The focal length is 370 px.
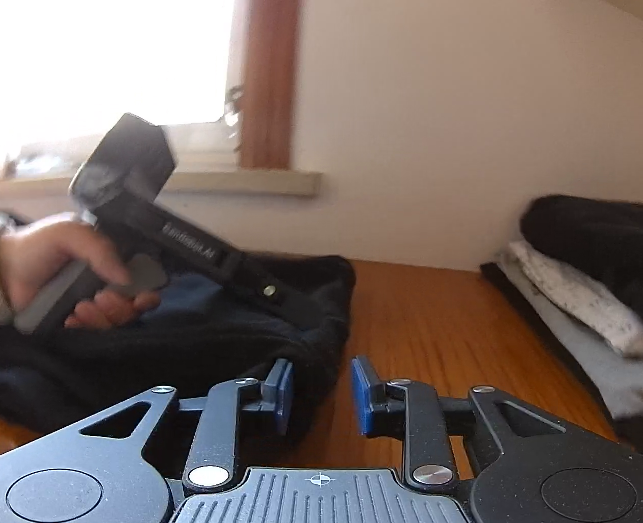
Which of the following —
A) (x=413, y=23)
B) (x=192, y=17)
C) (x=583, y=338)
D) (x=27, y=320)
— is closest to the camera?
(x=27, y=320)

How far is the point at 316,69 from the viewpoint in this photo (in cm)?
46.1

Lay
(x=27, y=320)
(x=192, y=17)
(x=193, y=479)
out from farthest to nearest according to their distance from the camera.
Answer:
(x=192, y=17)
(x=27, y=320)
(x=193, y=479)

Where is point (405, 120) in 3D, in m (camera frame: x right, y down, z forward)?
(0.108, -0.183, 0.468)

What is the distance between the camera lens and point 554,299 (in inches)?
12.19

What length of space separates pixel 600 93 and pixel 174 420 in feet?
2.06

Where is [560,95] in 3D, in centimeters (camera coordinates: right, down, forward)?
(33.6, -23.7, 42.9)

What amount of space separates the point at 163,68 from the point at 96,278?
0.54 meters

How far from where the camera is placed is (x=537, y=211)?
0.42 m

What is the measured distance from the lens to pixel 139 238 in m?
0.21

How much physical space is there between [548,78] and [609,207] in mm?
228

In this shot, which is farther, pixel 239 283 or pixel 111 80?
pixel 111 80

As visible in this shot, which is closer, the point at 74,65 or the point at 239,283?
the point at 239,283

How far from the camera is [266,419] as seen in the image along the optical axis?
0.284 ft

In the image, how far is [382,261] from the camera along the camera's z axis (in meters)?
0.52

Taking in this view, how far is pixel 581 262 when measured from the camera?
0.32 meters

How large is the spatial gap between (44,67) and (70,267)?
727 millimetres

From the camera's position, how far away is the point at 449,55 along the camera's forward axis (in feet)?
1.44

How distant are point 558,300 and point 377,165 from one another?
28.2cm

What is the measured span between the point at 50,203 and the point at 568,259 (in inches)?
29.50

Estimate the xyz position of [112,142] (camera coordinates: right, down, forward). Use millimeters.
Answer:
(-140, -81, 222)

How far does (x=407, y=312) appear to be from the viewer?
349 mm
